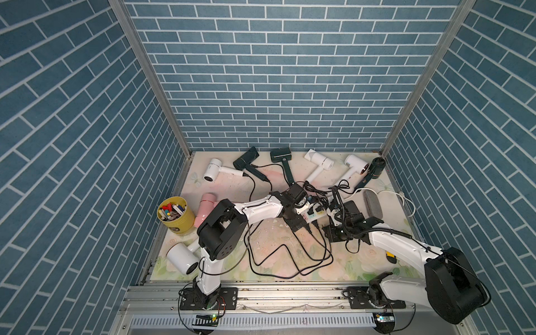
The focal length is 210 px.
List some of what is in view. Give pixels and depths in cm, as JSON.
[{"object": "yellow cup of pens", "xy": [174, 212], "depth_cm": 87.6}, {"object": "dark green dryer right corner", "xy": [375, 170], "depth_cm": 106.8}, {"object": "white hair dryer", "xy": [215, 166], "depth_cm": 109.3}, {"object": "dark green dryer angled nozzle", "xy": [243, 162], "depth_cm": 111.5}, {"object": "dark green dryer", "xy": [284, 155], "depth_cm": 114.1}, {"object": "white folding hair dryer", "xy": [324, 163], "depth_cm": 111.3}]
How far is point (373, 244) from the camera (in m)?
0.61
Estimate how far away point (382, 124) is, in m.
1.12
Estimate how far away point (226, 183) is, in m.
1.09
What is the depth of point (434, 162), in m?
0.87
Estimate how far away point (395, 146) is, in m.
1.17
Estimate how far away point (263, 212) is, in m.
0.59
